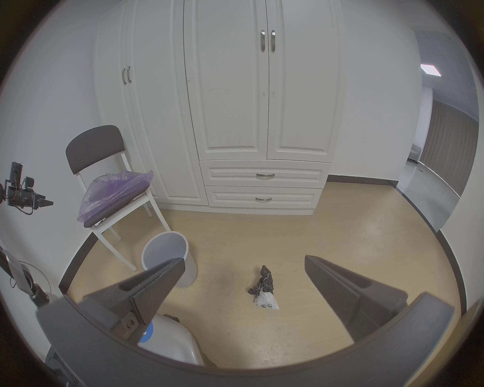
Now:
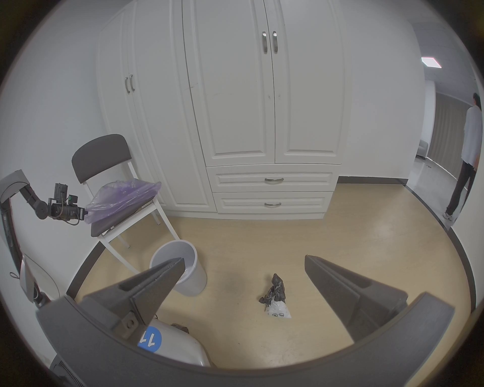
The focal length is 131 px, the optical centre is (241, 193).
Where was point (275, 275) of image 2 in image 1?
[264, 267]
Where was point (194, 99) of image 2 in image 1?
[190, 93]
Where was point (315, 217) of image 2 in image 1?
[305, 213]
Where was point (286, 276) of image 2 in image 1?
[275, 269]
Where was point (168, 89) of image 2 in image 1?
[164, 82]
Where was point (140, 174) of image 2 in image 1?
[133, 165]
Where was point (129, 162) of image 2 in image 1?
[123, 154]
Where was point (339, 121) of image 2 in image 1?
[331, 120]
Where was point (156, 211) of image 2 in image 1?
[148, 203]
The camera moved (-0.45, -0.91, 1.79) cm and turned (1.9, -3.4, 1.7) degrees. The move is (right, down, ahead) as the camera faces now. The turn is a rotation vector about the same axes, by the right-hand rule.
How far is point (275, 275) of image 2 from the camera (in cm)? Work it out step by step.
In image 1: (264, 267)
Lens distortion: too large to triangulate
Estimated depth ~ 47.7 cm
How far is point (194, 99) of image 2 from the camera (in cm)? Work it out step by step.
In image 1: (190, 93)
Lens distortion: too large to triangulate
Estimated depth ~ 54.3 cm
